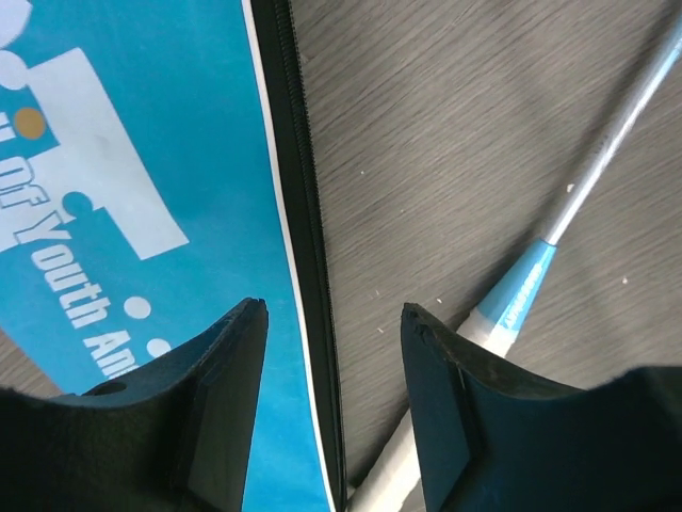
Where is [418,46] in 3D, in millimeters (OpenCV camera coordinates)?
(30, -83, 163)

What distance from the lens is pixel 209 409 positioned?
0.273 ft

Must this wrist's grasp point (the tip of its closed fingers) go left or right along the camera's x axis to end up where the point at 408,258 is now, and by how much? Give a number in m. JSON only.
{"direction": "right", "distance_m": 0.036}

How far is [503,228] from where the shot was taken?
19.8cm

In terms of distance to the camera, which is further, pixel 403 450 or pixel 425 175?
pixel 403 450

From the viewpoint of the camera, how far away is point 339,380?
9.02 inches

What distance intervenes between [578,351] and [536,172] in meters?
0.110

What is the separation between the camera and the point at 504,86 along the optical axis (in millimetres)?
170

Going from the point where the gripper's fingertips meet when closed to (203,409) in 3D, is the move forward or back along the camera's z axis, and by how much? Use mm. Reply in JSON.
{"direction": "back", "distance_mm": 70}

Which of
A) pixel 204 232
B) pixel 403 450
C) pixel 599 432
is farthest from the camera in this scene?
pixel 403 450

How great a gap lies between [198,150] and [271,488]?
194mm

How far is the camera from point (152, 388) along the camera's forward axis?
0.073 meters

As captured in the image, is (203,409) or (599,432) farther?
(203,409)

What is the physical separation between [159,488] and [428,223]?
15.7 cm

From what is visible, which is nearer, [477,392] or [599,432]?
[599,432]

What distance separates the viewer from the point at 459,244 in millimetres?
201

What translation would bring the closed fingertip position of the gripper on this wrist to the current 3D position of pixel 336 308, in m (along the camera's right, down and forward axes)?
(0.000, 0.008, 0.067)

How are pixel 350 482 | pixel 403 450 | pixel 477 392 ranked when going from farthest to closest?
pixel 350 482 > pixel 403 450 > pixel 477 392

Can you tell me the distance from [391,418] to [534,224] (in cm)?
13.9

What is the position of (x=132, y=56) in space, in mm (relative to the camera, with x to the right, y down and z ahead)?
(-76, -73, 149)

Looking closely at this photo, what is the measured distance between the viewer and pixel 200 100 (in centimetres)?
15.5

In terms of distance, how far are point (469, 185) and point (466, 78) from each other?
0.148ft

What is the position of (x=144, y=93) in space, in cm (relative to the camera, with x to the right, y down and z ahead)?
(-7.4, -6.1, 15.5)

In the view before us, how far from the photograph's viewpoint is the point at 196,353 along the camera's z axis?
0.094 metres

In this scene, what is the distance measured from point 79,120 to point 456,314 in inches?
7.47

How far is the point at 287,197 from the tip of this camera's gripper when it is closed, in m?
0.052

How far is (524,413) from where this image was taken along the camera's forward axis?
2.06 inches
